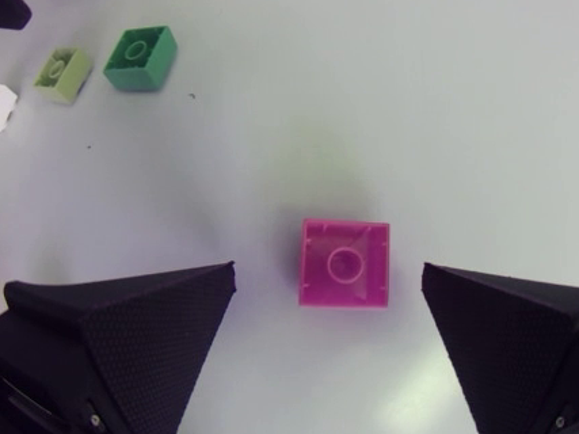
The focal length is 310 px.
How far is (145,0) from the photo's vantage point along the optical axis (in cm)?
17.0

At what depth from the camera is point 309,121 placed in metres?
0.142

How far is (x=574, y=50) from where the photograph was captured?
149mm

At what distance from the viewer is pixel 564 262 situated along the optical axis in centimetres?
12.0

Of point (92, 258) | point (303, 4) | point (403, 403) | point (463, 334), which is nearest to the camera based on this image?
point (463, 334)

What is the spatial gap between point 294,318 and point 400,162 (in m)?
0.085

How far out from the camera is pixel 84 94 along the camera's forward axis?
15.5 cm

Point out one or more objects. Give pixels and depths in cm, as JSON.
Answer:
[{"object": "small magenta brick", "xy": [345, 262], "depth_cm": 11.0}]

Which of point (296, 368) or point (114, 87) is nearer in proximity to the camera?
point (296, 368)

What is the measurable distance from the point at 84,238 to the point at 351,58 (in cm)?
17.2

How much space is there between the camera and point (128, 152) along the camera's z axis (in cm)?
14.4

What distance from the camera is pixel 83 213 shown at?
0.458 ft

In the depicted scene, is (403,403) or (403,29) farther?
(403,29)

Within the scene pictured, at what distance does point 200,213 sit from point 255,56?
8.9 cm

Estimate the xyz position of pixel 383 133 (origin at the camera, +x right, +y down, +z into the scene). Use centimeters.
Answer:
(4.4, -4.0, 13.9)

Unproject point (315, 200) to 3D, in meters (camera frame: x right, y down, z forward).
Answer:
(0.011, -0.007, 0.135)

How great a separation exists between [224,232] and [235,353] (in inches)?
2.08

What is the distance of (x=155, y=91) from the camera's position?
0.496 feet
